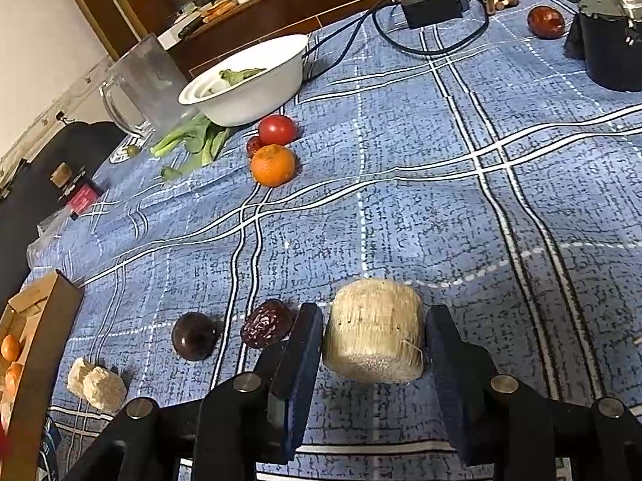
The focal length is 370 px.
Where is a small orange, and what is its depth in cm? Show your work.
Location: (272, 164)
Edge pixels: (273, 144), (273, 187)
Span in the image = 187 - 144 = 43 px
True span ≈ 3.1 cm
Depth = focal length × true span / span in the image = 370 × 3.1 / 43 = 26.7 cm
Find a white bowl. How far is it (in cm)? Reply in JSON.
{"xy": [256, 97], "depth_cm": 32.3}
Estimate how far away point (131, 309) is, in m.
0.233
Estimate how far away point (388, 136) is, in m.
0.244
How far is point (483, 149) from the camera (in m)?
0.199
